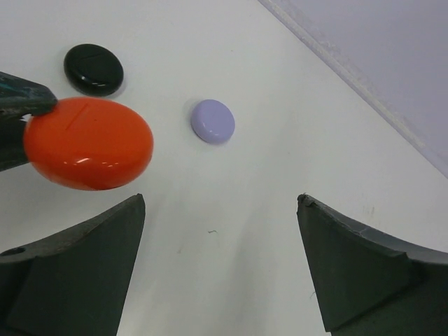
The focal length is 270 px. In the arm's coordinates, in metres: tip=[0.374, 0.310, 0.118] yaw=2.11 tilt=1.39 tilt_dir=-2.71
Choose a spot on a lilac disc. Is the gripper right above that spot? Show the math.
Lilac disc: at (212, 119)
Spot straight below the gripper: (159, 237)
Gap right in the picture ≈ 0.036 m
Gap up in the picture ≈ 0.120 m
Picture right, in the arm's axes = (cos(yaw), sin(yaw)) = (cos(2.11), sin(2.11)) = (-0.513, 0.858)
Picture up, in the arm's axes = (-sin(yaw), cos(yaw)) = (-0.858, -0.513)
Move = gap right × picture right + gap up × picture up = 0.036 × (-0.513, 0.858) + 0.120 × (-0.858, -0.513) = (-0.121, -0.031) m
New position = tip + move = (0.374, 0.310) + (-0.121, -0.031) = (0.253, 0.279) m
Length of the move = √((-0.121)² + (-0.031)²) = 0.125 m
Lined up (within 0.02 m)? 0.125 ≥ 0.02, so no
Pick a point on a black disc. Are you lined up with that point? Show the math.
Black disc: at (94, 70)
Spot straight below the gripper: (159, 237)
Gap right in the picture ≈ -0.080 m
Gap up in the picture ≈ 0.129 m
Picture right, in the arm's axes = (cos(yaw), sin(yaw)) = (cos(2.11), sin(2.11)) = (-0.513, 0.858)
Picture up, in the arm's axes = (-sin(yaw), cos(yaw)) = (-0.858, -0.513)
Move = gap right × picture right + gap up × picture up = -0.080 × (-0.513, 0.858) + 0.129 × (-0.858, -0.513) = (-0.070, -0.135) m
New position = tip + move = (0.374, 0.310) + (-0.070, -0.135) = (0.304, 0.175) m
Length of the move = √((-0.070)² + (-0.135)²) = 0.152 m
Lined up (within 0.02 m)? 0.152 ≥ 0.02, so no
